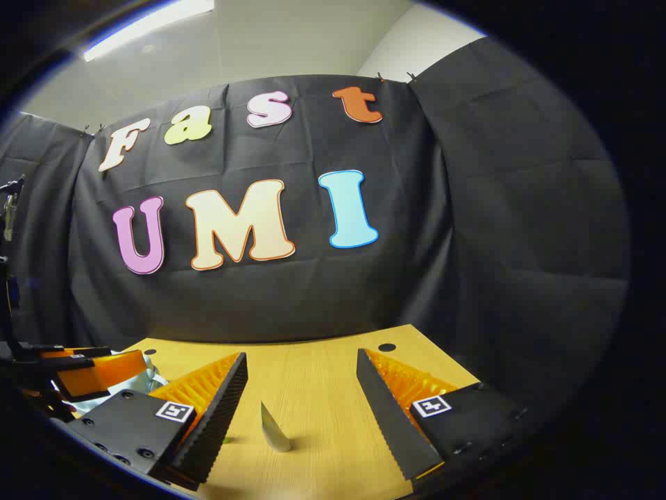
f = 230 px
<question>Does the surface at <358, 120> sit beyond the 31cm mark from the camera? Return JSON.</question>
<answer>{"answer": true}</answer>
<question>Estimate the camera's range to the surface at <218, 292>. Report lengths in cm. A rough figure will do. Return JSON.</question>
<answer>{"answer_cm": 69}</answer>
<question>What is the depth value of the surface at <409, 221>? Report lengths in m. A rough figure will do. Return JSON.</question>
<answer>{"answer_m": 0.77}</answer>
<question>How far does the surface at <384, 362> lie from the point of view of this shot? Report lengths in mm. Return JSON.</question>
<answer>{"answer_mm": 123}</answer>
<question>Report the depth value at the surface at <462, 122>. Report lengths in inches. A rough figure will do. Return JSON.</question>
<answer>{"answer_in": 24}</answer>
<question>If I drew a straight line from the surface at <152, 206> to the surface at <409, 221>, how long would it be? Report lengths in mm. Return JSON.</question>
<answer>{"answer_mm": 976}</answer>
